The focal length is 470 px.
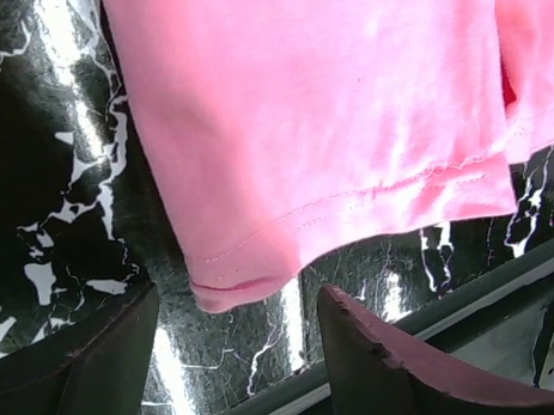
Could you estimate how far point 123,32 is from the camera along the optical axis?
109mm

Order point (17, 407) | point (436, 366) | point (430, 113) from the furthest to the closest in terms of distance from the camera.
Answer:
1. point (430, 113)
2. point (436, 366)
3. point (17, 407)

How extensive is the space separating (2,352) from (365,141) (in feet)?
0.42

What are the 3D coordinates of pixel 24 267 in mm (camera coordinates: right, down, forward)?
(-70, 17, 124)

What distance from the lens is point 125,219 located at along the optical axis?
0.14m

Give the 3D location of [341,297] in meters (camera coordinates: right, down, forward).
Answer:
(0.018, 0.026, 0.134)

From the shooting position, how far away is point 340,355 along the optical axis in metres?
0.12

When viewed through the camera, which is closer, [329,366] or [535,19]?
[329,366]

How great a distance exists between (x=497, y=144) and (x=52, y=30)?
147 mm

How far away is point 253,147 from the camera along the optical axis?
0.13 metres

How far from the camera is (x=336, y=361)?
12.8 cm

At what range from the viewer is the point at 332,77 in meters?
0.14

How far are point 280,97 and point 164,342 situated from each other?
9.1 centimetres

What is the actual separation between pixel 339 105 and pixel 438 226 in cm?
9.5

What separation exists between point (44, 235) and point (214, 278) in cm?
4.9

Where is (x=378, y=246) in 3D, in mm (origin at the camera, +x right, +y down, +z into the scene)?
(42, 17, 199)

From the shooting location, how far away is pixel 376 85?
0.15 metres

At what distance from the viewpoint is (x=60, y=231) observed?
126mm

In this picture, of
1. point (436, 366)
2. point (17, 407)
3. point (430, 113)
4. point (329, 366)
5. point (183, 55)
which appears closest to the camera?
point (17, 407)

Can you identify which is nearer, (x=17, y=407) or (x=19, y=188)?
(x=17, y=407)

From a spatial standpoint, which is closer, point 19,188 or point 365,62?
point 19,188

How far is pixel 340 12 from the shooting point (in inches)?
5.39

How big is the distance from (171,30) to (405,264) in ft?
0.48
